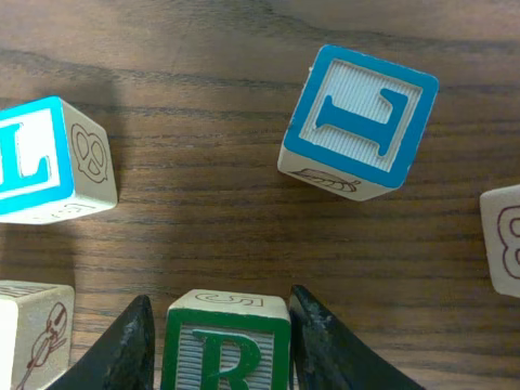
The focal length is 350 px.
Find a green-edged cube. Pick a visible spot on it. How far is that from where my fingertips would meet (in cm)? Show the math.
Where the fingertips would meet: at (210, 322), depth ~ 9.5 cm
Green-edged cube: at (228, 326), depth ~ 8.3 cm
Forward = object depth - fingertip depth = 8.3 - 9.5 = -1.2 cm
Right of the fingertips ~ 0.4 cm
Down from the fingertips ~ -0.3 cm
Total distance = sqrt(forward**2 + right**2 + down**2) = sqrt((-1.2)**2 + 0.4**2 + (-0.3)**2) = 1.3 cm
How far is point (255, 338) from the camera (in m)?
0.08
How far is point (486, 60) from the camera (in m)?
0.11
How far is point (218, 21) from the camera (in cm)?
12.7
